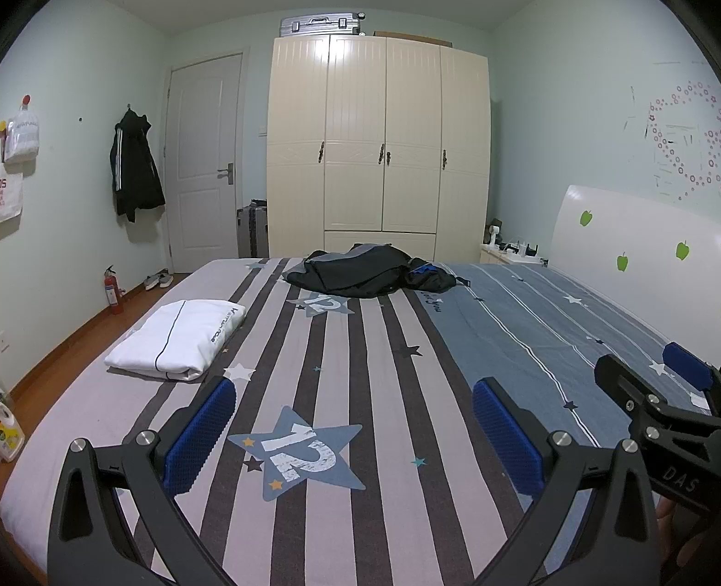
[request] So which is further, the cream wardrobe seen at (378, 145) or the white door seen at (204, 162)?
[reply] Seen from the camera, of the cream wardrobe seen at (378, 145) and the white door seen at (204, 162) the further one is the white door.
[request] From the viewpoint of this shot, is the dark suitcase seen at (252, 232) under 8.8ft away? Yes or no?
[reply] yes
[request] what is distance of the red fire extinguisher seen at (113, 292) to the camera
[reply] The distance between the camera and the red fire extinguisher seen at (113, 292) comes out to 5.0ft.
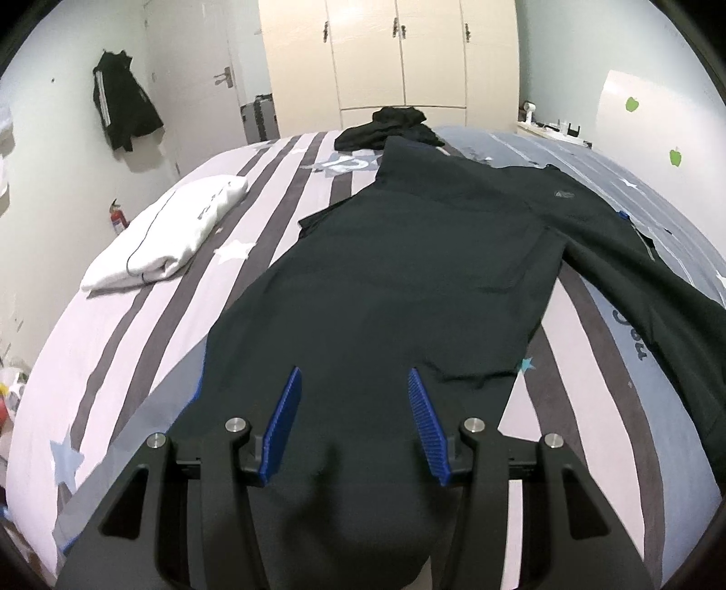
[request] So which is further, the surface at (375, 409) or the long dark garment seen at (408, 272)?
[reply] Seen from the camera, of the surface at (375, 409) and the long dark garment seen at (408, 272) the further one is the long dark garment seen at (408, 272).
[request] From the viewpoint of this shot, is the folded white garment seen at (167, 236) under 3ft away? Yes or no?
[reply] yes
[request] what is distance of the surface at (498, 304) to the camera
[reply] The distance between the camera and the surface at (498, 304) comes out to 0.8ft.
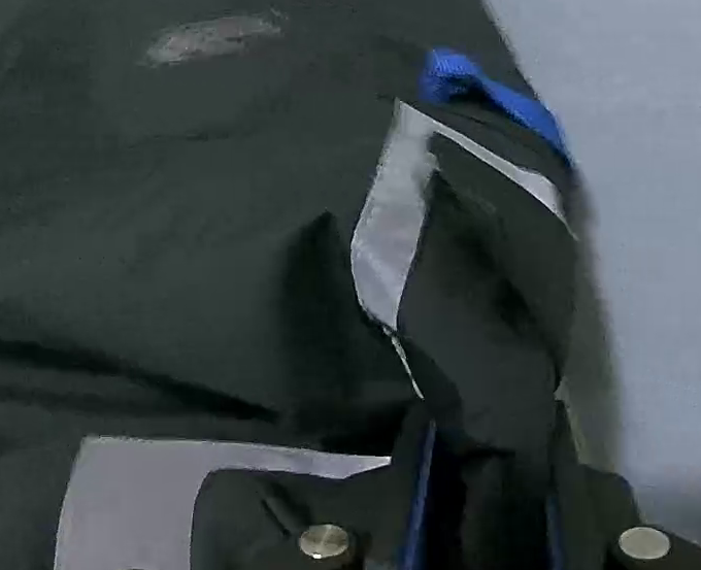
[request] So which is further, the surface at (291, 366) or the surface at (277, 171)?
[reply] Seen from the camera, of the surface at (291, 366) and the surface at (277, 171) the further one is the surface at (277, 171).
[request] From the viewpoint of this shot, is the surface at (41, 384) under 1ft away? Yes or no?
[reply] yes
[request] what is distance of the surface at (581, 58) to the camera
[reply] The distance between the camera and the surface at (581, 58) comes out to 0.8ft.
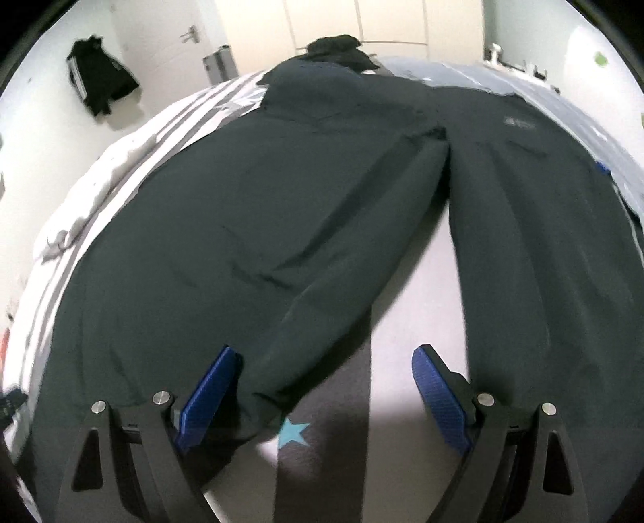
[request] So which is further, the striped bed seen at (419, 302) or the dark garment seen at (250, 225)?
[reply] Seen from the camera, of the striped bed seen at (419, 302) and the dark garment seen at (250, 225) the further one is the dark garment.
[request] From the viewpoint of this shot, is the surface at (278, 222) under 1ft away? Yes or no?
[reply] yes
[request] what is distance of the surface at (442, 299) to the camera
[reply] The distance between the camera and the surface at (442, 299) comes out to 0.4ft.
